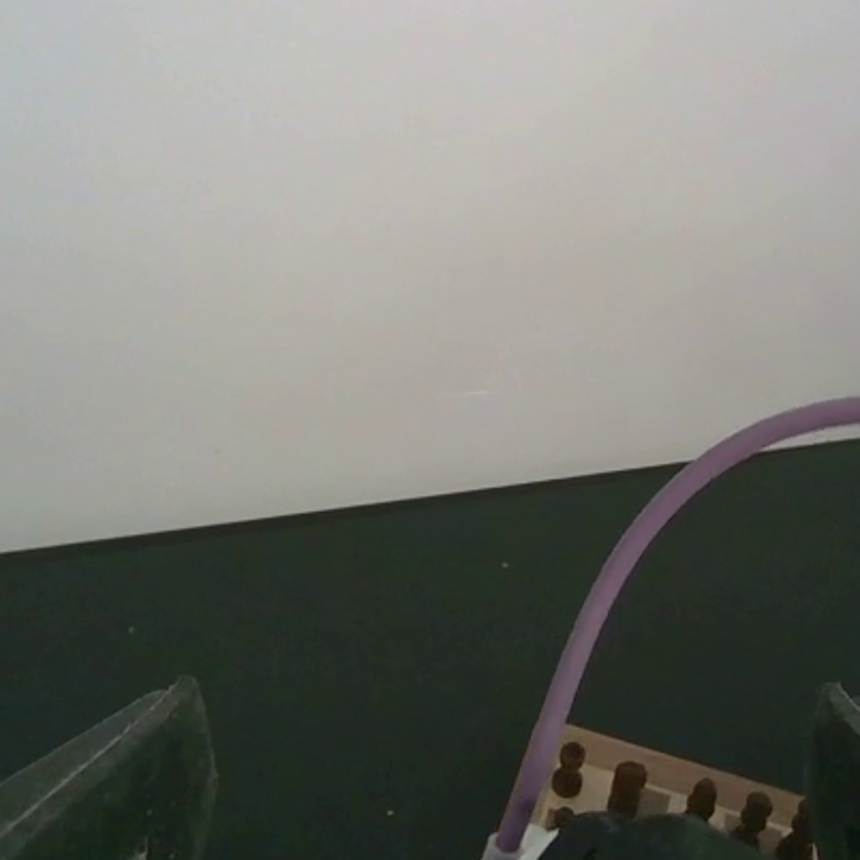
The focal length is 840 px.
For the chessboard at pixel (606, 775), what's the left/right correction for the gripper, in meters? Right 0.050 meters
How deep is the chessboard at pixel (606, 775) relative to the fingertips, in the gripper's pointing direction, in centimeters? 27.2 centimeters
